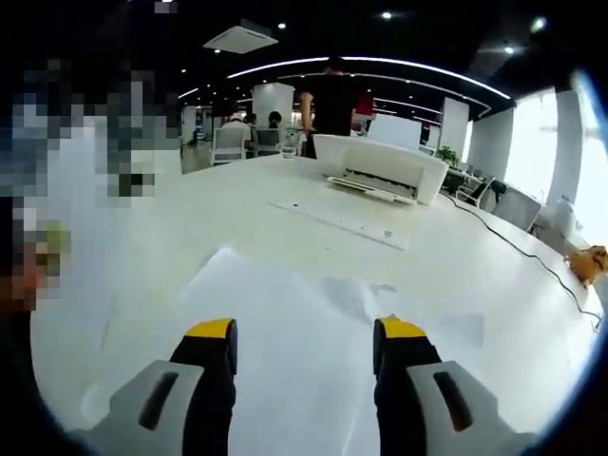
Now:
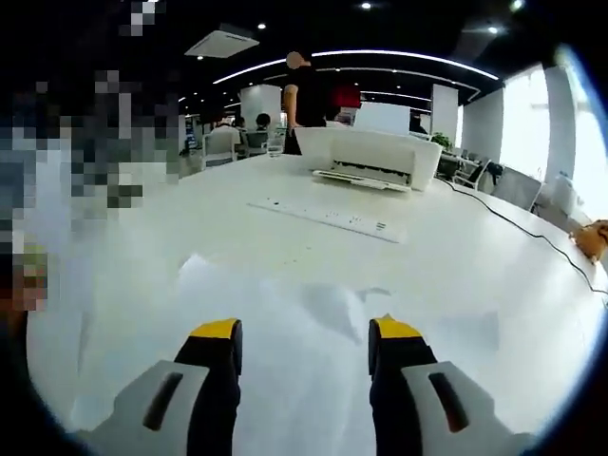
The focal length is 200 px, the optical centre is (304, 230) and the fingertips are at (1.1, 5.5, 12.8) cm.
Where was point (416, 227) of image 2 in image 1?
[420, 238]
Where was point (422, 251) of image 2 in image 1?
[423, 259]
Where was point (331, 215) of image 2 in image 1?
[344, 220]
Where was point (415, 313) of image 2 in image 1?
[417, 313]
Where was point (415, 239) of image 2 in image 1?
[419, 249]
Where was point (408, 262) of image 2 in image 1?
[411, 267]
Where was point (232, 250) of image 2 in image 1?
[258, 246]
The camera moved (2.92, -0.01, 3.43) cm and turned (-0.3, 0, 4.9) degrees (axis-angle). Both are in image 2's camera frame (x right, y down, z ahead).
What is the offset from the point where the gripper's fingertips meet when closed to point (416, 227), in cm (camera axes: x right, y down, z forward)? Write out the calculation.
In image 1: (420, 238)
Lens distortion: too large to triangulate
Depth by eye ≈ 30.5 cm
Right of the camera ≈ 19.1 cm
Down from the camera ≈ -0.5 cm
From the fingertips = (right, down, depth) - fingertips = (19.1, -0.5, 30.5) - (1.1, 5.5, 12.8) = (18.0, -6.0, 17.7) cm
Between the fingers? no
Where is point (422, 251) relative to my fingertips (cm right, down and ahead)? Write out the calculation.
In image 1: (423, 259)
Lens distortion: too large to triangulate
Depth by eye ≈ 24.5 cm
Right of the camera ≈ 16.5 cm
Down from the camera ≈ 2.9 cm
From the fingertips = (right, down, depth) - fingertips = (16.5, 2.9, 24.5) - (1.1, 5.5, 12.8) = (15.4, -2.6, 11.7) cm
Between the fingers? no
